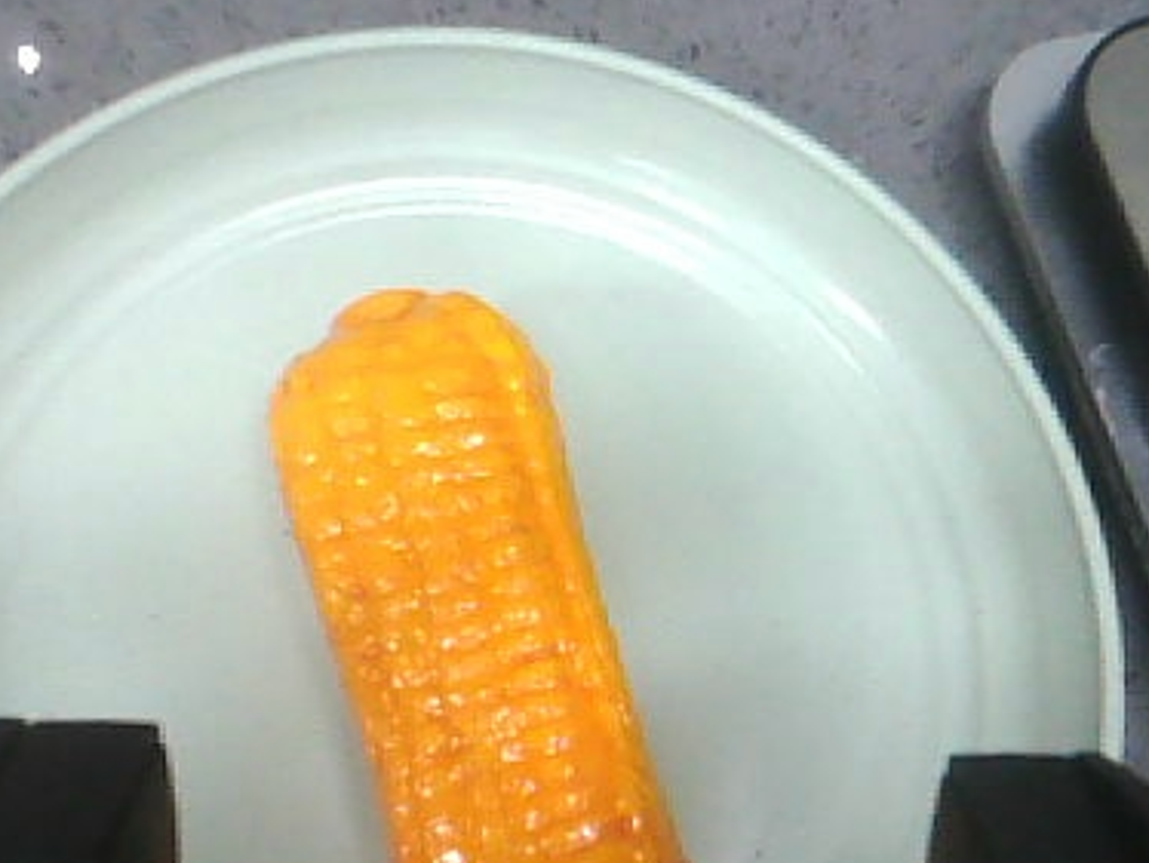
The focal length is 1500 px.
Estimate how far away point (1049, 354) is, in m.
0.27
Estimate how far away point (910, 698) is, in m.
0.24
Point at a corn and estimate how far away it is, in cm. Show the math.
Pixel: (536, 855)
Opposite edges: (384, 813), (643, 745)
Size in pixels = √((643 − 384)² + (813 − 745)²) = 268 px
True size ≈ 3.7 cm
Distance from the camera = focal length × true size / size in pixels = 1500 × 3.7 / 268 = 20.7 cm
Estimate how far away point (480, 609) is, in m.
0.21
